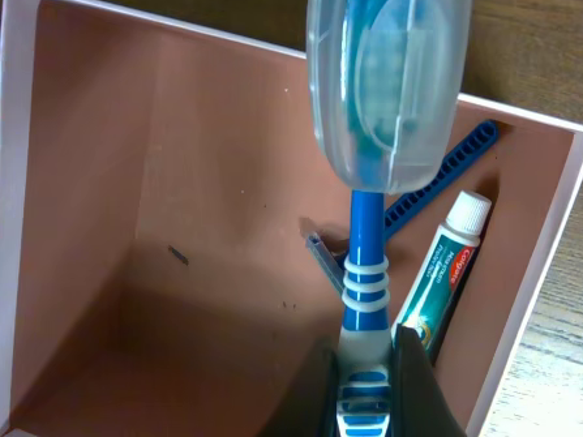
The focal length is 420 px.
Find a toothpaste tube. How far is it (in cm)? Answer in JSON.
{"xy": [429, 305], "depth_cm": 21.6}
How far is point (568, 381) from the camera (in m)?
0.235
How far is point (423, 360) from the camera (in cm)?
7.8
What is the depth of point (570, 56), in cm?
20.3
